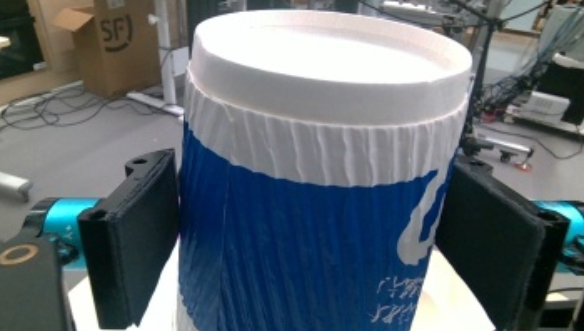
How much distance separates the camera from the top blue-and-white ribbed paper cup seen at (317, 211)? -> That's 6.6 centimeters.
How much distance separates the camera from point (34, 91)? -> That's 214.6 centimeters.
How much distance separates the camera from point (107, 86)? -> That's 215.7 centimeters.
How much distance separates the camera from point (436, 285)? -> That's 49.2 centimeters.
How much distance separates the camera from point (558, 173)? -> That's 199.5 centimeters.
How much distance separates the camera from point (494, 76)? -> That's 316.6 centimeters.
